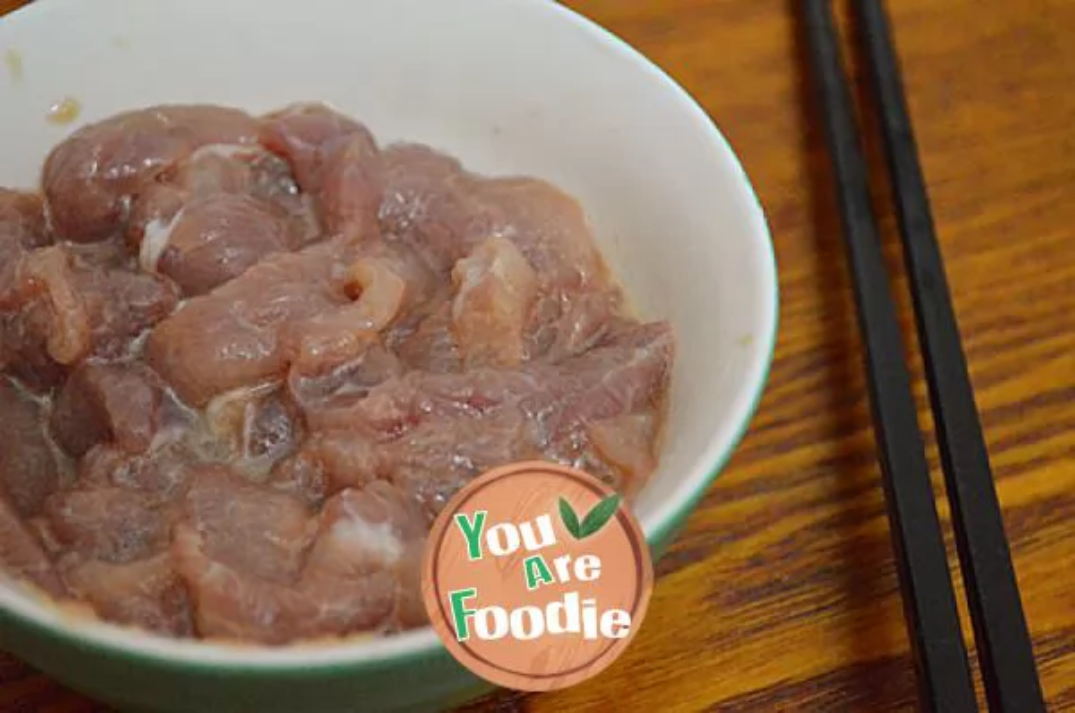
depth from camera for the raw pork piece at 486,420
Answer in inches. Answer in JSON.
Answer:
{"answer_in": 9.7}
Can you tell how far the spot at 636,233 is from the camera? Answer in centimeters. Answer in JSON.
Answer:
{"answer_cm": 28.6}
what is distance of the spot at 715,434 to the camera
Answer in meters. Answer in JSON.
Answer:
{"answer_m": 0.235}
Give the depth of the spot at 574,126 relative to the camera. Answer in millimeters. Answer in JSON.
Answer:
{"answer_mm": 298}
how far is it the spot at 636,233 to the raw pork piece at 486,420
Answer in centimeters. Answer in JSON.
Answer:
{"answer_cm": 5.3}
